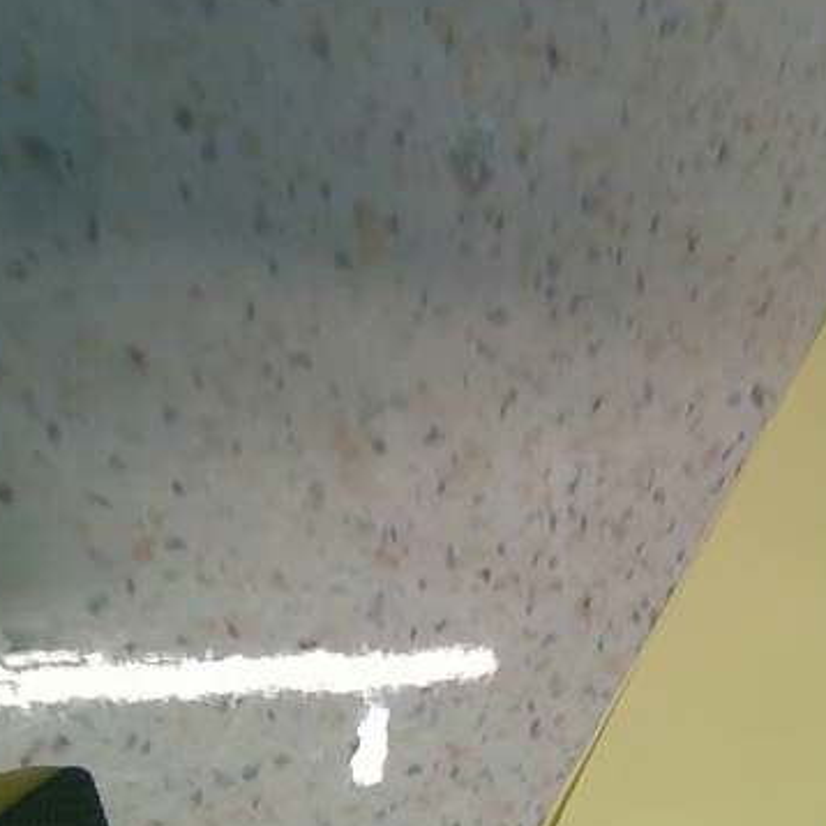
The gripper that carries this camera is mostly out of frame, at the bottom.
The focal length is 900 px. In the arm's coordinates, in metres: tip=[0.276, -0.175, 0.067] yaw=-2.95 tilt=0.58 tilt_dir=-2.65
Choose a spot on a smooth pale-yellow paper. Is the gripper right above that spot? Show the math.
Smooth pale-yellow paper: at (813, 619)
Going straight down, the gripper lands at: (339, 612)
Offset right in the picture ≈ 0.108 m
Offset up in the picture ≈ -0.028 m
Picture right, in the arm's axes = (cos(yaw), sin(yaw)) = (cos(-2.95), sin(-2.95)) = (-0.982, -0.190)
Picture up, in the arm's axes = (-sin(yaw), cos(yaw)) = (0.190, -0.982)
Move = offset right * picture right + offset up * picture up = 0.108 * (-0.982, -0.190) + (-0.028) * (0.190, -0.982) = (-0.111, 0.007) m
Goal = tip + move = (0.276, -0.175) + (-0.111, 0.007) = (0.165, -0.168) m
Length of the move = sqrt((-0.111)^2 + 0.007^2) = 0.111 m
Lined up (within 0.02 m)? 0.111 >= 0.02, so no
